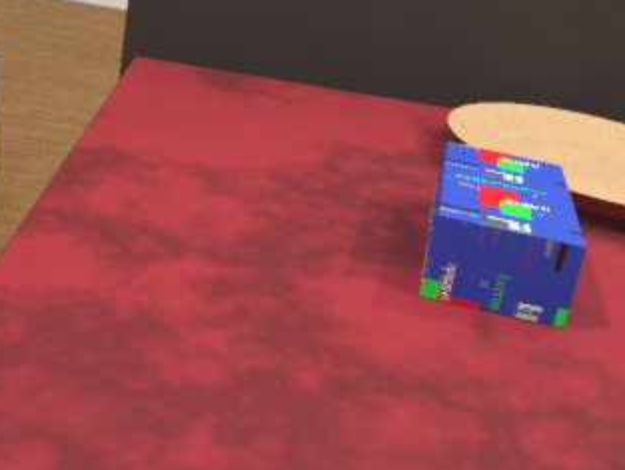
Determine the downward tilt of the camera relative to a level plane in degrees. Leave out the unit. 23
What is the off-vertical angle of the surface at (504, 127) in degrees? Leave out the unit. 62
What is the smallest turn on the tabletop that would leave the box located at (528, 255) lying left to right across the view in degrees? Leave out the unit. 80
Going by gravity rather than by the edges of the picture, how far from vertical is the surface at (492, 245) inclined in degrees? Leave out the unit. 0
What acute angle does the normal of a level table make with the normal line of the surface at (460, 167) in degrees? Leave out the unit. 0
